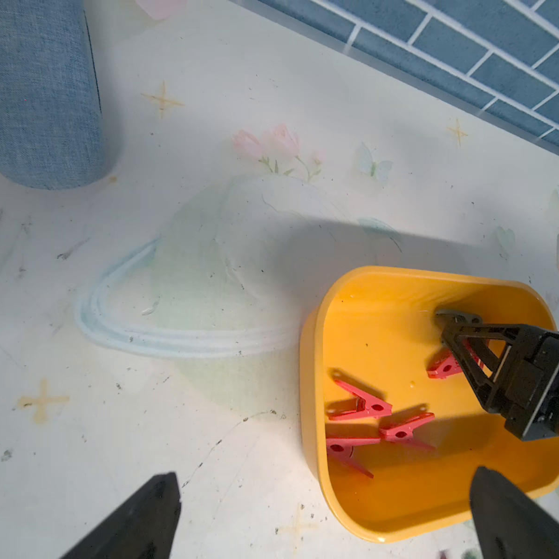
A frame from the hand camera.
Input: For alignment with the blue fabric cylinder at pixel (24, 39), what lateral step should the arm take?
Output: 0.176 metres left, approximately.
Input: remaining fingertip advance to the blue fabric cylinder?
Output: Close to 0.166 metres.
Input: How far is the red clothespin at pixel (372, 406) from the end effector fingertips?
Output: About 0.179 metres straight-line.
Input: Would you say the end effector should go up or down, in its camera view, to point directly at the blue fabric cylinder?
Output: The answer is up.
